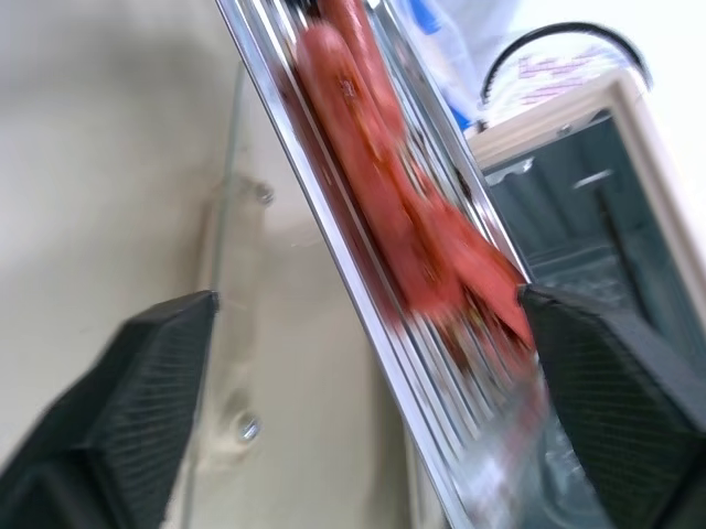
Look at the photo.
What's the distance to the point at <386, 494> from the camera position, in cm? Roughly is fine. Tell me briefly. The point at <386, 494> is at a depth of 24 cm.
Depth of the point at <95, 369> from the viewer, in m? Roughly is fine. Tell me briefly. The point at <95, 369> appears at a camera distance of 0.06 m.
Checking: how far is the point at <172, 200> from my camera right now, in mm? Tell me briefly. The camera is separated from the point at <172, 200> by 207 mm.
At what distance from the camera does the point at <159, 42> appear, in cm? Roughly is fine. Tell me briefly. In camera coordinates, the point at <159, 42> has a depth of 24 cm.
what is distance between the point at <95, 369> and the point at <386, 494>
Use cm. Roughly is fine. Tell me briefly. The distance separating the point at <95, 369> and the point at <386, 494> is roughly 22 cm.
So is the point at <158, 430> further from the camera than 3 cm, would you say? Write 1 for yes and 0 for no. 1
